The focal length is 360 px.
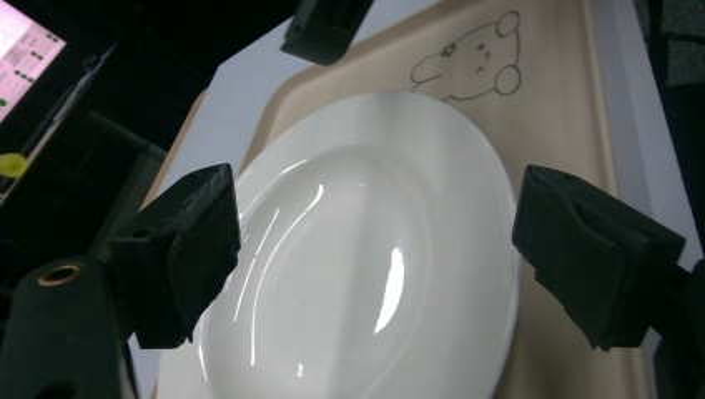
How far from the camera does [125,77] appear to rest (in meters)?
1.637

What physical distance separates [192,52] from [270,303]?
1725mm

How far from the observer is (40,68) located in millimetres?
1522

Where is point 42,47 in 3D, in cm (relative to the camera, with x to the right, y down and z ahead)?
(-133.3, -65.4, 154.2)

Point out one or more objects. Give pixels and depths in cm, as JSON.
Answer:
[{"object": "bear drawing", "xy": [471, 52], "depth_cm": 22.6}]

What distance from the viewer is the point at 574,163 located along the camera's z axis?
153 mm

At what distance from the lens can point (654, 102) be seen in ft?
0.481

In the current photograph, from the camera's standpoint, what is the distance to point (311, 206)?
0.810 feet

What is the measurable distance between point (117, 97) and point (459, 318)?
190.0 cm

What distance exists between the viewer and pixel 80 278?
0.064 meters

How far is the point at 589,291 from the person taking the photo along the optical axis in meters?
0.075

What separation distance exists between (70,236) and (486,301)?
6.022 feet

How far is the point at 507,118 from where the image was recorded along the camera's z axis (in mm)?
185

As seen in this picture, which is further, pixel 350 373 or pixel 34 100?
pixel 34 100

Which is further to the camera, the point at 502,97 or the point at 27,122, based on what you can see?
the point at 27,122

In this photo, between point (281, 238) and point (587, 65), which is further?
point (281, 238)

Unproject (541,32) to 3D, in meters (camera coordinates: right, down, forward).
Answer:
(0.105, -0.093, 0.200)

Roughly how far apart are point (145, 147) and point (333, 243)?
1780 millimetres
